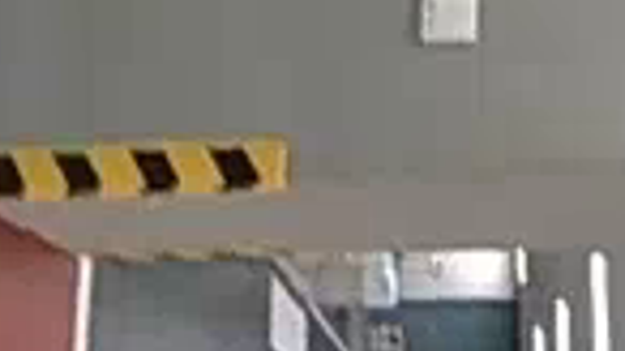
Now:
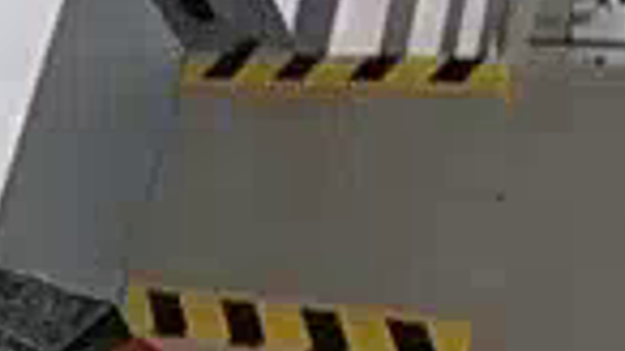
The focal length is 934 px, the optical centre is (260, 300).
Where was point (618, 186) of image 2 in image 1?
[391, 1]
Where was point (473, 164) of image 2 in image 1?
out of view
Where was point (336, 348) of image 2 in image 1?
[166, 182]
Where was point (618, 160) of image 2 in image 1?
out of view
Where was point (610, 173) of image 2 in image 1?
out of view
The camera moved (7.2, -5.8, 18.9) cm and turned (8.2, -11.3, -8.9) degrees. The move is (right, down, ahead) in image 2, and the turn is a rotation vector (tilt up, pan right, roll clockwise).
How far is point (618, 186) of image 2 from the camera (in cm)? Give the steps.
Match in image 1: (391, 1)
Lens distortion: small
With the camera's turn undone = (391, 1) rotated by (-8.2, 11.3, 8.9) degrees = (615, 170)
Parallax in y = 170 - 186 = -16 px
Pixels from centre = 170 - 300 = -130 px
Depth = (focal length * move down - pixels from centre * move ahead) / parallax = (934 * (-5.8) - (-130) * 18.9) / (-16) = (-5417.2 - (-2457)) / (-16) = -2960.2 / (-16) = 185.0 cm
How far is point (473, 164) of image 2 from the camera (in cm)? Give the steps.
Match in image 1: out of view, so can't triangulate
Depth by eye ~ 199.9 cm
